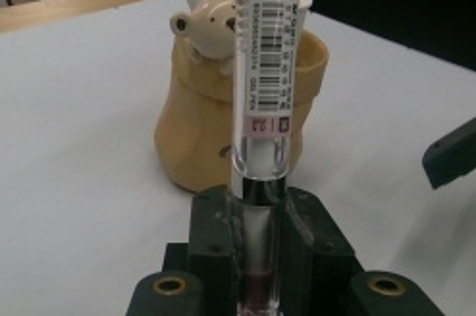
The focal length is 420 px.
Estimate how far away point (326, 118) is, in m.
0.322
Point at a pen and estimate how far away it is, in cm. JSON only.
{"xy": [257, 83], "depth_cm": 8.1}
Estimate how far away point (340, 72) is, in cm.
39.0
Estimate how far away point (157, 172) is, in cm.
24.7
